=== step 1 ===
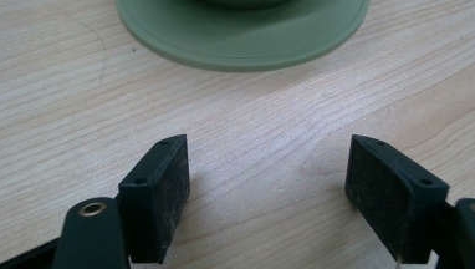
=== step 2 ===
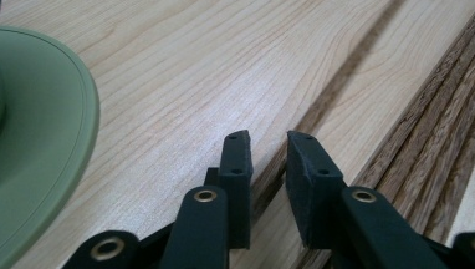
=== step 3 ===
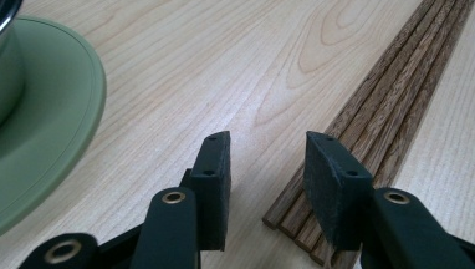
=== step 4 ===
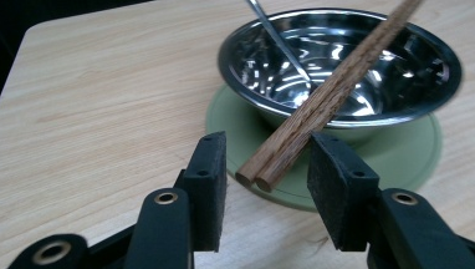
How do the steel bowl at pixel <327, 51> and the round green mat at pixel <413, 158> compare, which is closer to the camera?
round green mat
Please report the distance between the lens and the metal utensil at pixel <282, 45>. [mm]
196
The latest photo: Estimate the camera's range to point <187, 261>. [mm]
49
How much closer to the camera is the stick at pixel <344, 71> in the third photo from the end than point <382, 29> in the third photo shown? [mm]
31
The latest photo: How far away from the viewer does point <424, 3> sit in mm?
335
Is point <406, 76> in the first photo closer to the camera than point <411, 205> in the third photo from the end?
no
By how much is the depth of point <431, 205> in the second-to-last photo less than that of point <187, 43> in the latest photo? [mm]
187
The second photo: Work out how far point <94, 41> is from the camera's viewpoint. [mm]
159
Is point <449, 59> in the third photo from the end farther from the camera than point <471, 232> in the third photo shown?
yes
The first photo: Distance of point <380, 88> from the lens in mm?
132
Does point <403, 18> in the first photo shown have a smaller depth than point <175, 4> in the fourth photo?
yes
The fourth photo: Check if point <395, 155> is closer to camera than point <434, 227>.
no
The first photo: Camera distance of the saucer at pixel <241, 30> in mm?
148
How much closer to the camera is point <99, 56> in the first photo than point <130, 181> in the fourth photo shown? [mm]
22
